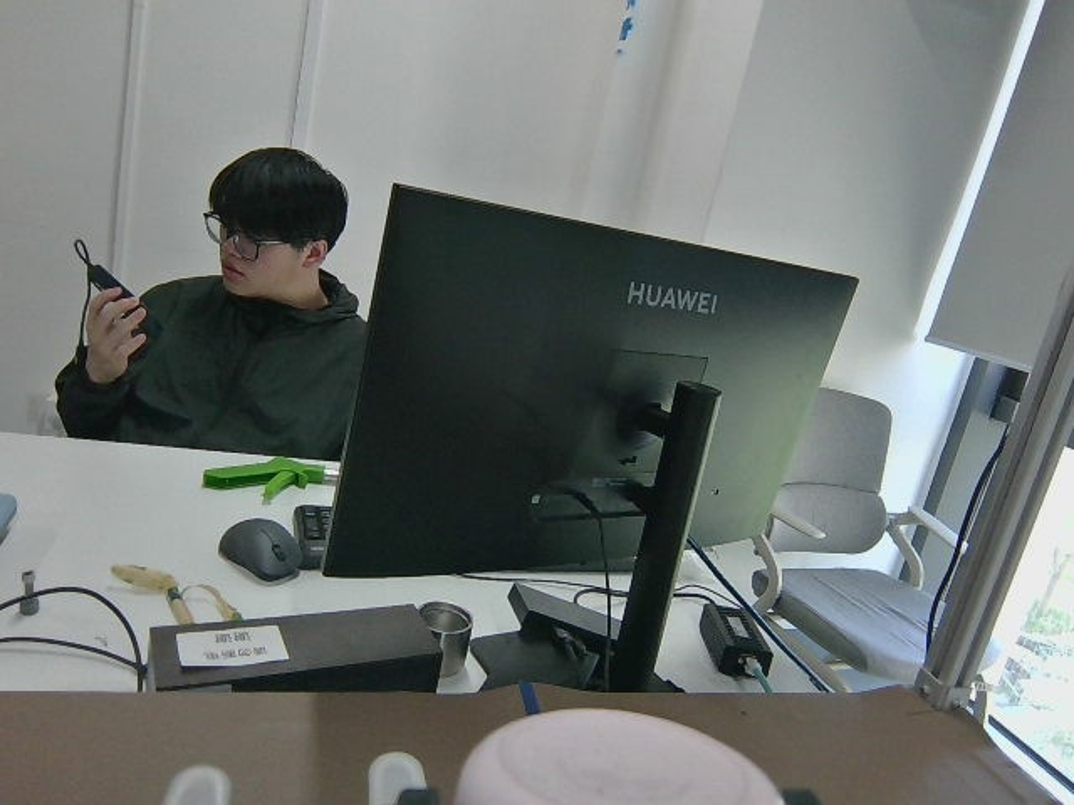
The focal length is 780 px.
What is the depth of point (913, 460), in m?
2.253
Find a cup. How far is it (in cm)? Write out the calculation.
Position in the image: (448, 621)
Edges: (442, 603), (463, 668)
Span in pixels = √((463 - 442)² + (668 - 603)²) = 68 px
Actual span ≈ 6.6 cm
Depth = focal length × actual span / span in pixels = 780 × 6.6 / 68 = 75.7 cm
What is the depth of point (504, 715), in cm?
55.0
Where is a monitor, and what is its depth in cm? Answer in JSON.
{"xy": [527, 331], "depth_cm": 61.8}
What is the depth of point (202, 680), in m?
0.579
